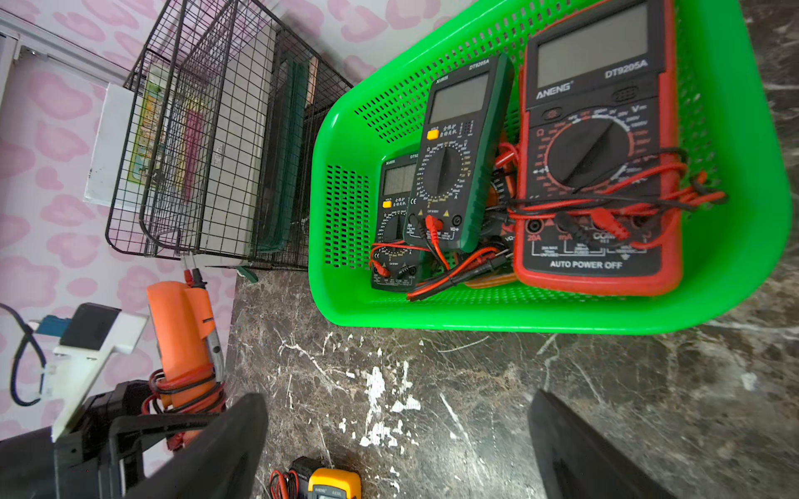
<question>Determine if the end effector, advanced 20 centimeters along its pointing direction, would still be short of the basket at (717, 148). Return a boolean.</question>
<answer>False</answer>
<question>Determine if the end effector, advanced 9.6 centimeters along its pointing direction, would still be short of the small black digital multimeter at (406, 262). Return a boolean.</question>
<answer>True</answer>
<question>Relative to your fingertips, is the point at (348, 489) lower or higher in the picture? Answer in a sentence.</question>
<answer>In the picture, the point at (348, 489) appears lower than the fingertips.</answer>
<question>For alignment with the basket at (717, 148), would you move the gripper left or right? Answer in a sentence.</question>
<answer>The lateral correction needed for the basket at (717, 148) is to the right.</answer>
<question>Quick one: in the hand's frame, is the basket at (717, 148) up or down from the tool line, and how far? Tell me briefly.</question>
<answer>It's 6.6 centimeters up in the gripper's frame.</answer>
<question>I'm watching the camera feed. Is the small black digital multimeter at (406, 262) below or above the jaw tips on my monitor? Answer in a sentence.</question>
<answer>The small black digital multimeter at (406, 262) appears above the jaw tips in the picture.</answer>
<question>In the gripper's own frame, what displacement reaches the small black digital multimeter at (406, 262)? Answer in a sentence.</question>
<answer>Move the gripper 1.0 centimeters right, 7.4 centimeters down and 23.1 centimeters forward.</answer>
